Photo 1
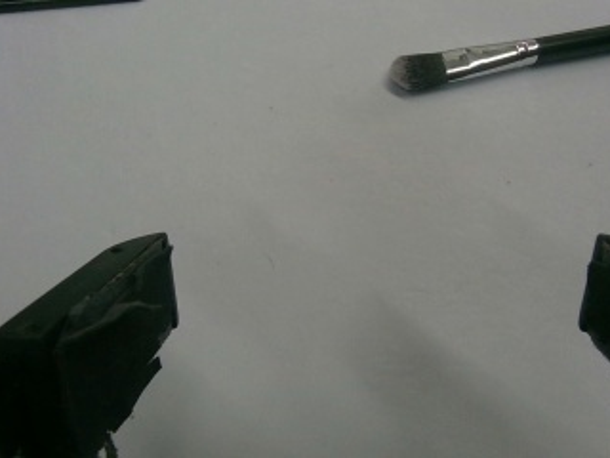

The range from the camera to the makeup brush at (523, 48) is 187 mm.
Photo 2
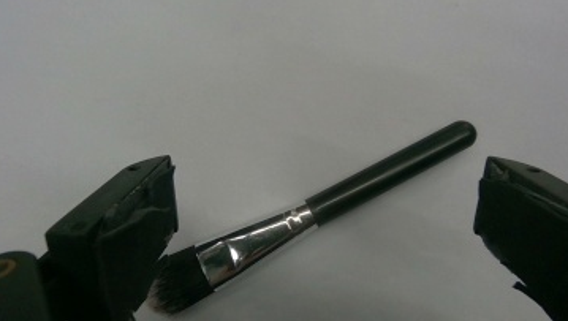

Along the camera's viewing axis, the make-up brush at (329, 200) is 132 mm out.
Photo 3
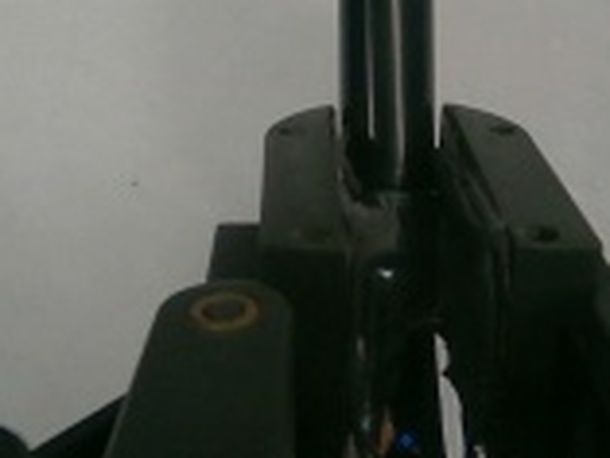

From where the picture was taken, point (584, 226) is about 80 mm away.
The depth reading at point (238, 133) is 180 mm.
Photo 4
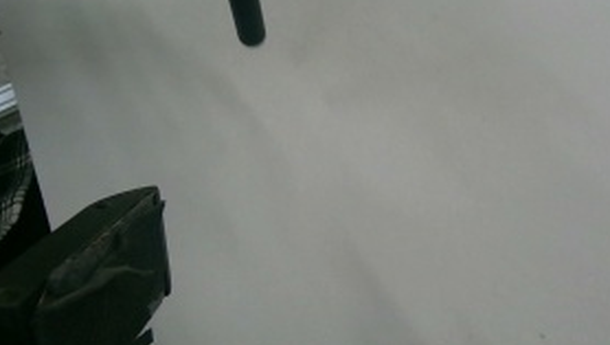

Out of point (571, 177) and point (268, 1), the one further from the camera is point (268, 1).
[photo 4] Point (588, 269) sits 181 mm from the camera.
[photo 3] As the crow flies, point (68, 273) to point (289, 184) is 102 mm.
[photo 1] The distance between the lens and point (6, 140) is 207 mm.
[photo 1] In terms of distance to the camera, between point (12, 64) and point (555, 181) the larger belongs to point (12, 64).
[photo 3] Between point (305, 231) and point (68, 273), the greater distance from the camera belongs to point (68, 273).
